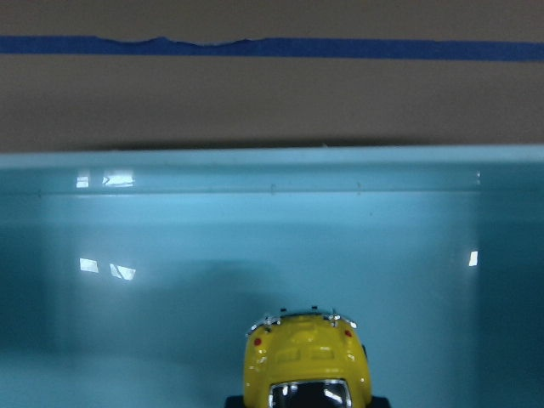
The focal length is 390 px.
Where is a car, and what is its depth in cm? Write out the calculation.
Pixel: (307, 360)
Edges: (245, 356), (365, 356)
Span in the image = 365 − 245 = 120 px
True span ≈ 4.2 cm
Depth = focal length × true span ÷ span in the image = 390 × 4.2 ÷ 120 = 13.7 cm
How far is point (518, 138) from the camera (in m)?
0.20
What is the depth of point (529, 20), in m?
0.20
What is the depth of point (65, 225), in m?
0.21
